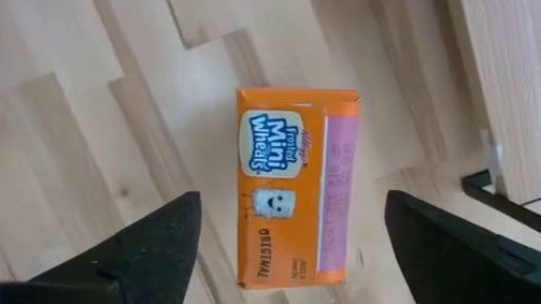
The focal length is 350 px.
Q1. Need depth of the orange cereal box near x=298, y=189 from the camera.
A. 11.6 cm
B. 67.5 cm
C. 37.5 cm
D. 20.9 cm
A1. A.

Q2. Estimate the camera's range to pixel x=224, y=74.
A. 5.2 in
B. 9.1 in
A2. B.

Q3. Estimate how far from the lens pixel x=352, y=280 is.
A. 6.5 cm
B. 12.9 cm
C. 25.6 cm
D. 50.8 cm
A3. C.

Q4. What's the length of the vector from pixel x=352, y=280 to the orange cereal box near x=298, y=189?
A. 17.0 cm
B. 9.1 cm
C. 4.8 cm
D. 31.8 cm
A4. A.

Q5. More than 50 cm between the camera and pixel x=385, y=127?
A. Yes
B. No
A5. B.

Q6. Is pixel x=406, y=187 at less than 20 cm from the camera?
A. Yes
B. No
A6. B.

